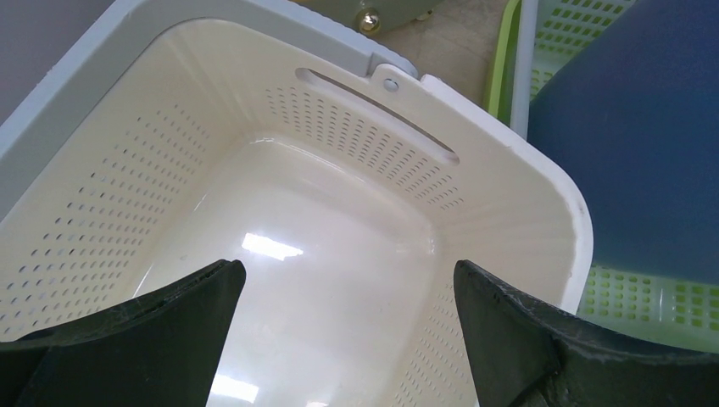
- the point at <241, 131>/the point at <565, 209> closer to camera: the point at <565, 209>
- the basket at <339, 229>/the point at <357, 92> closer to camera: the point at <357, 92>
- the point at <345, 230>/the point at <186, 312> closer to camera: the point at <186, 312>
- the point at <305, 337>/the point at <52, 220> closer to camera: the point at <52, 220>
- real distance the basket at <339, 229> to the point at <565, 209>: 21.5 cm
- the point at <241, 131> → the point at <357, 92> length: 16.5 cm
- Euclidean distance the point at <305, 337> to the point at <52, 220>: 21.7 cm
